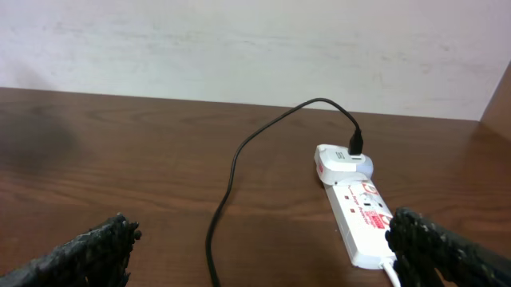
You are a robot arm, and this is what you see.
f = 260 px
Figure out whether the power strip at column 362, row 214 lies left or right of the hand.
The answer is right.
Along the direction of approach, how far does the power strip at column 362, row 214 lie ahead of the tips?
Something like 16.5 centimetres.
